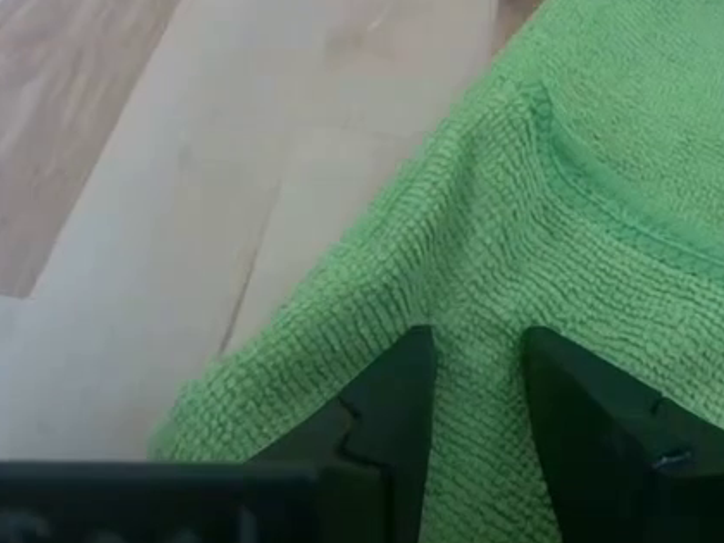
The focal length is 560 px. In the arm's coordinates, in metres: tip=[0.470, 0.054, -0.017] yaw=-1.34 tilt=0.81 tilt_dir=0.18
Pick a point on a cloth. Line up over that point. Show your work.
Cloth: at (685, 195)
Spot straight below the gripper: (479, 346)
Gap right in the picture: about 0.047 m
Gap up in the picture: about 0.033 m
Picture right, in the arm's axes = (cos(yaw), sin(yaw)) = (cos(-1.34), sin(-1.34)) = (0.229, -0.973)
Picture up, in the arm's axes = (-sin(yaw), cos(yaw)) = (0.973, 0.229)
Move = gap right * picture right + gap up * picture up = 0.047 * (0.229, -0.973) + 0.033 * (0.973, 0.229) = (0.043, -0.038) m
New position = tip + move = (0.470, 0.054) + (0.043, -0.038) = (0.513, 0.016) m
Distance to move = sqrt(0.043^2 + (-0.038)^2) = 0.057 m
Lined up already (within 0.02 m)? 0.057 >= 0.02, so no
